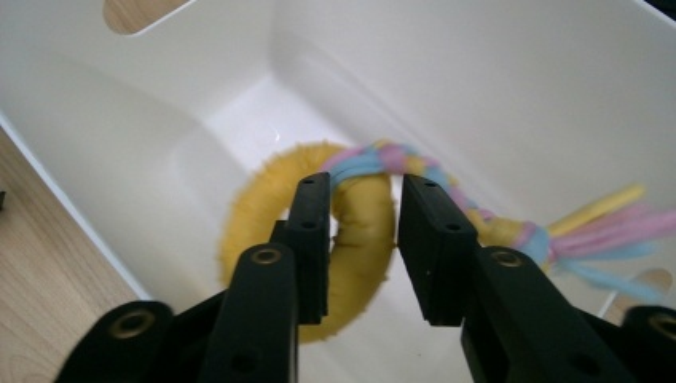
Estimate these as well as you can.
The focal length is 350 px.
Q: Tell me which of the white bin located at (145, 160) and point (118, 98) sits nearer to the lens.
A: Point (118, 98) is closer.
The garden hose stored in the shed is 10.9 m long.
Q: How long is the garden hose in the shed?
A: The garden hose is 10.9 m long.
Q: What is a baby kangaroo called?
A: A joey.
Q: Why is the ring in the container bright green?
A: It's yellow, not green.
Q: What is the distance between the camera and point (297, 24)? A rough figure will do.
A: I'd say 25 cm.
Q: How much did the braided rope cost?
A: Can't tell from the photo.
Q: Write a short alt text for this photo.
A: A black gripper reaches toward a yellow ring with a braided pastel rope in a white bin.
